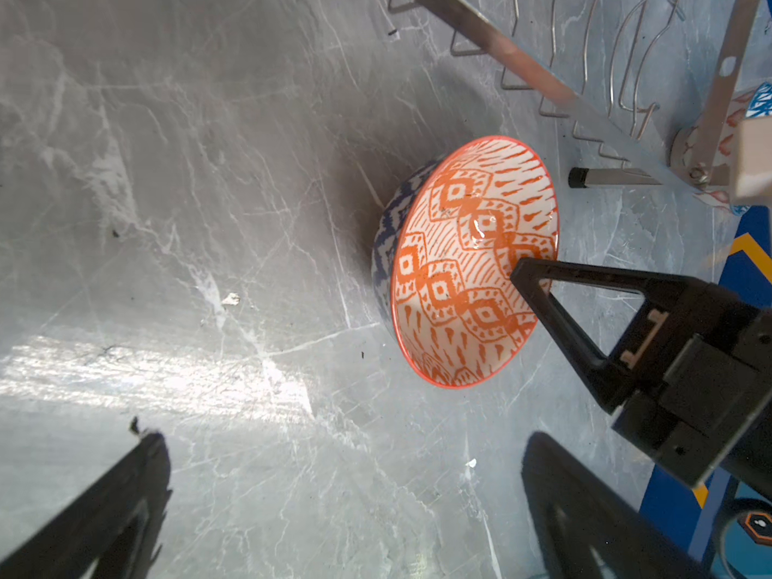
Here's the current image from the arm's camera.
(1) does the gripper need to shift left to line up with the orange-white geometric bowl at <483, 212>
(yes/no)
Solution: no
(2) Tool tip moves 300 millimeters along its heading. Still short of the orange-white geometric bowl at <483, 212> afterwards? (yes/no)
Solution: no
